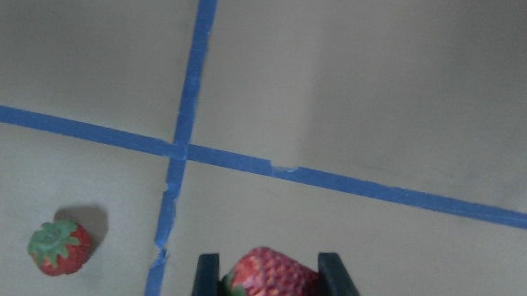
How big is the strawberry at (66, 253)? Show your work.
True size ≈ 3.1 cm
Endpoints: (41, 228), (80, 267)
Size in pixels = √((80 - 41)² + (267 - 228)²) = 55 px
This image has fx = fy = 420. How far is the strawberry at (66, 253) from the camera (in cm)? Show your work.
Depth = focal length × true size / size in pixels = 420 × 3.1 / 55 = 23.7 cm
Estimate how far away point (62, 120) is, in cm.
24.4
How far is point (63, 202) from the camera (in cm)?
25.4
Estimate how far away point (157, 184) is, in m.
0.251
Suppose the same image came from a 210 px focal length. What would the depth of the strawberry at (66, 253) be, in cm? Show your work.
Depth = focal length × true size / size in pixels = 210 × 3.1 / 55 = 11.8 cm
